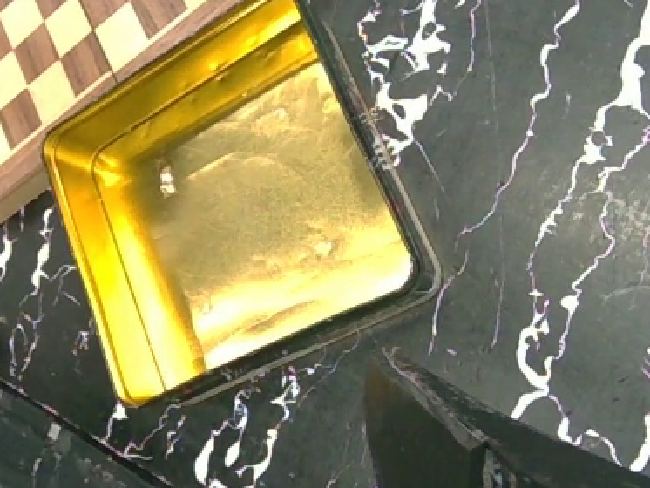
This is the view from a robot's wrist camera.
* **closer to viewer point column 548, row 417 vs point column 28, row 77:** point column 548, row 417
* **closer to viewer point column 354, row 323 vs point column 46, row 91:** point column 354, row 323
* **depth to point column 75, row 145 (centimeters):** 44
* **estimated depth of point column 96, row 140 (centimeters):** 44
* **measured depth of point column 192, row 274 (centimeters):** 44
